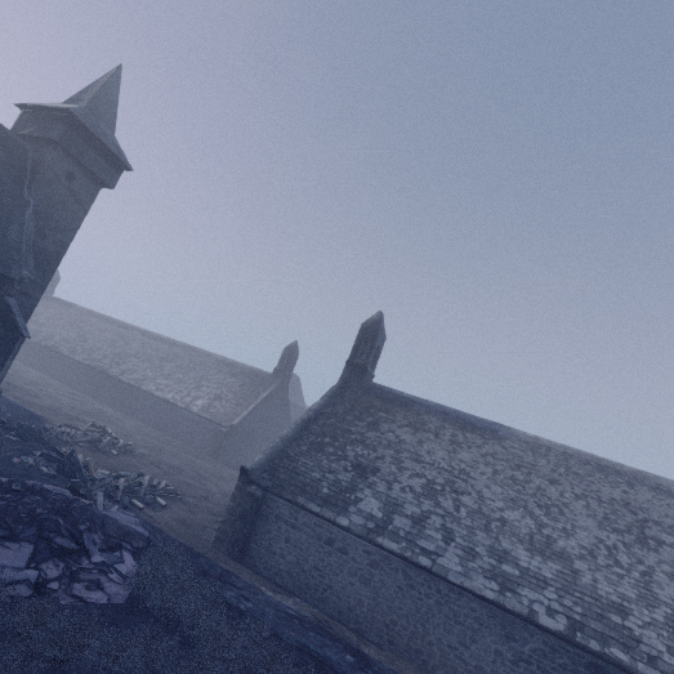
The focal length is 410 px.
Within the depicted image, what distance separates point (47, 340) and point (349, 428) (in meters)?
44.0

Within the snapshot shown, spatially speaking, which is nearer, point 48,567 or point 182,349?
point 48,567

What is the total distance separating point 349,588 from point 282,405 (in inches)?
1164

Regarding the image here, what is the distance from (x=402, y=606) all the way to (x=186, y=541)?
8.12 m

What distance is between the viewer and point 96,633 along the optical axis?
8.07m

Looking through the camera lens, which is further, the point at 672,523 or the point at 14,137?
the point at 14,137

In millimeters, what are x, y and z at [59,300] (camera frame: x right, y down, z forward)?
(-39601, -5041, 56397)

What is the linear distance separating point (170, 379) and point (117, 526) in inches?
1166

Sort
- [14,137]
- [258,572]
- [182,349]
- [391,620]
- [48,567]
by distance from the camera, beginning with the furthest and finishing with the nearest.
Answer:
[182,349] > [14,137] > [258,572] > [391,620] > [48,567]

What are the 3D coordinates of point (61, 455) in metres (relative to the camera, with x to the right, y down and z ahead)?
(-12.40, 5.35, 17.71)

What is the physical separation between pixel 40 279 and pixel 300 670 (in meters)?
21.0

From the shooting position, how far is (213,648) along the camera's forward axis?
921cm

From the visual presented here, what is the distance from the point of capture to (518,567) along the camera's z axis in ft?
46.0

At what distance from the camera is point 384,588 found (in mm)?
14042

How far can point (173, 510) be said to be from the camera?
18013mm

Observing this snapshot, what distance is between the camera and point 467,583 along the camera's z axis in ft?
43.9

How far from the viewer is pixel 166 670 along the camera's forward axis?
8057mm

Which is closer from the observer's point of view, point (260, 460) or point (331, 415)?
point (260, 460)

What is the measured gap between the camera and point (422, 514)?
15587 millimetres

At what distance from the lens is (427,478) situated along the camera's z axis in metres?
17.2

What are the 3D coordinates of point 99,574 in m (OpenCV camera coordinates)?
(-6.28, 6.28, 10.46)

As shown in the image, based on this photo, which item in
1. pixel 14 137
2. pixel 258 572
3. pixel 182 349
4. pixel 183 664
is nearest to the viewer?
pixel 183 664

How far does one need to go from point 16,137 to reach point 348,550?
23.8 m
